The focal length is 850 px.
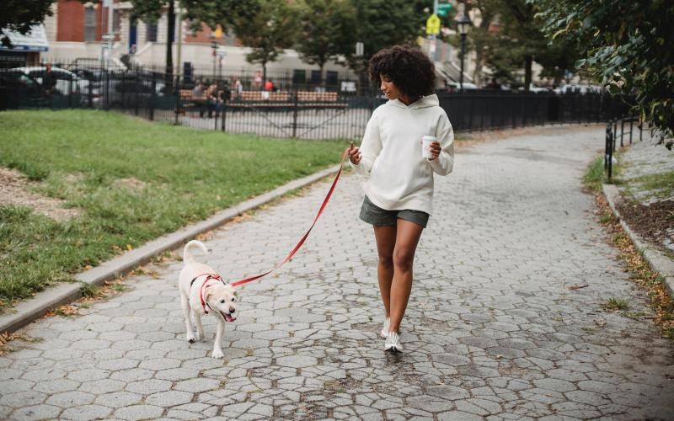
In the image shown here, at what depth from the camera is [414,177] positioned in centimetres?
554

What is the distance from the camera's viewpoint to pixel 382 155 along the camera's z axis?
561 cm

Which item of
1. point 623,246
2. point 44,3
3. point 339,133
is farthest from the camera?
point 339,133

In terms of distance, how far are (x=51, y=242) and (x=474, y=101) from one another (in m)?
20.8

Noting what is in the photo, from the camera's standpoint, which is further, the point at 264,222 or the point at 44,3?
the point at 44,3

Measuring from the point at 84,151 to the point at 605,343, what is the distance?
10495 mm

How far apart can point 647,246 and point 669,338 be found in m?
3.16

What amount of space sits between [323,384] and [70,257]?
353 cm

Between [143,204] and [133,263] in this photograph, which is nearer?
[133,263]

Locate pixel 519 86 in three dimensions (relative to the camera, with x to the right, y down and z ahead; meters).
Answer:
(11.78, -8.03, 54.97)

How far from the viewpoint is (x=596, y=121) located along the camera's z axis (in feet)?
120

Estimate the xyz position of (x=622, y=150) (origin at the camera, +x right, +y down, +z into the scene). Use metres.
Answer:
(7.36, -1.55, 21.95)

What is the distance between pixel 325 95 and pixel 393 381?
19.6m

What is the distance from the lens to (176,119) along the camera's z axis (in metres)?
24.1

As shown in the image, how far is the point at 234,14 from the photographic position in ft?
98.1

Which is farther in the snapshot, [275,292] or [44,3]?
[44,3]

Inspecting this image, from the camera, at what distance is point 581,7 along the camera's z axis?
229 inches

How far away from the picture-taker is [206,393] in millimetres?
4906

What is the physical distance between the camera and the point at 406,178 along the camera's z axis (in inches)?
218

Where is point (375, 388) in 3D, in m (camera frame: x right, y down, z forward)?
(0.23, 1.05, 5.04)

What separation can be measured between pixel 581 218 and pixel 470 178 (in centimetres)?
419

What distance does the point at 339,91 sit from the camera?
2428 cm

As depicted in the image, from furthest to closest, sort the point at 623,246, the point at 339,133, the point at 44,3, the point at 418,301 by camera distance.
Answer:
the point at 339,133 → the point at 44,3 → the point at 623,246 → the point at 418,301
